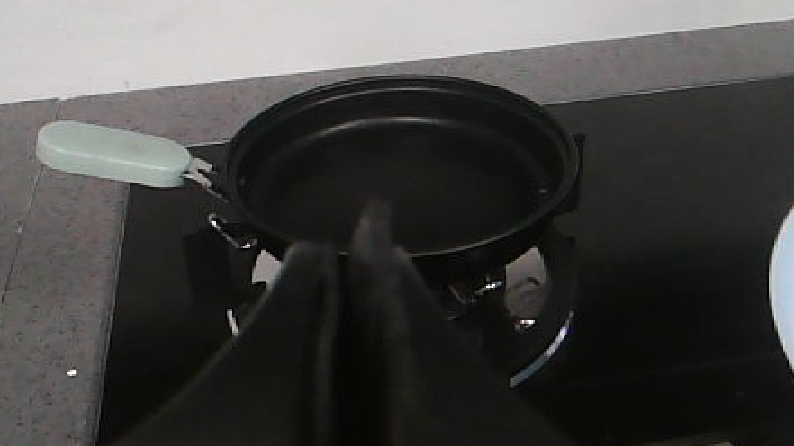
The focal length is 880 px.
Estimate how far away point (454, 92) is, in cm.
48.8
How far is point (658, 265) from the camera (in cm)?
47.1
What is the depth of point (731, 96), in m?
0.627
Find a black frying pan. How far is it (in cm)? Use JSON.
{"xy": [472, 166], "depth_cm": 45.4}
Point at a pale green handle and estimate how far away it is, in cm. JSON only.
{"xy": [80, 148], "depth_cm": 37.9}
